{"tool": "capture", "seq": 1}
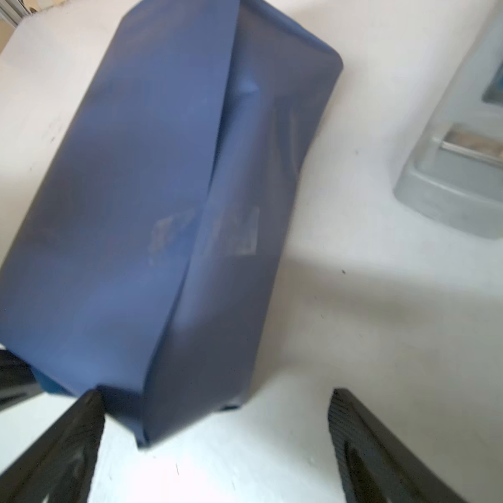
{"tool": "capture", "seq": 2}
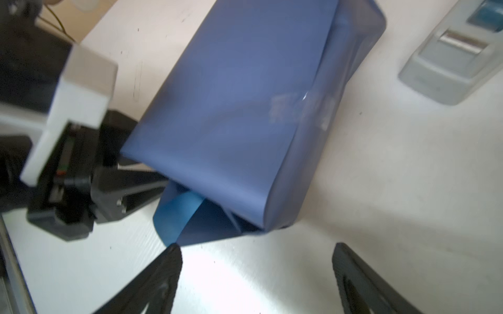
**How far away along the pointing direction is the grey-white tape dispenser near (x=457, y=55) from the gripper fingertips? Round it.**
8cm

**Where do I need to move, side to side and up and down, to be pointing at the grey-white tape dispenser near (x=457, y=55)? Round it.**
15cm right / 9cm up

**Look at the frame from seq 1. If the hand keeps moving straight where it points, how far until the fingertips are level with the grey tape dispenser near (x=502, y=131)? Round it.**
6cm

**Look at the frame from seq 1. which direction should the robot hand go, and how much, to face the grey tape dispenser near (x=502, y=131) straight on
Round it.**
12cm right / 8cm up

